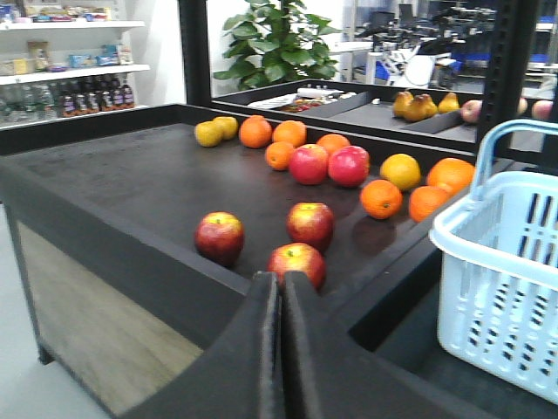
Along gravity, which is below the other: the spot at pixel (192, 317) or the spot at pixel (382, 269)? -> It's the spot at pixel (192, 317).
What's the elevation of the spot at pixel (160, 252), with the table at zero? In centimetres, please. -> It's 7.5 cm up.
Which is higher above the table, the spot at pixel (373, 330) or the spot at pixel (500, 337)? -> The spot at pixel (500, 337) is higher.
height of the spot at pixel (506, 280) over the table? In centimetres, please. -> It's 13.5 cm up.
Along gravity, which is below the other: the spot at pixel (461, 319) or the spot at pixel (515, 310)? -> It's the spot at pixel (461, 319).
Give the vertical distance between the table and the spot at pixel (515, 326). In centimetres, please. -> It's 8.6 cm up.
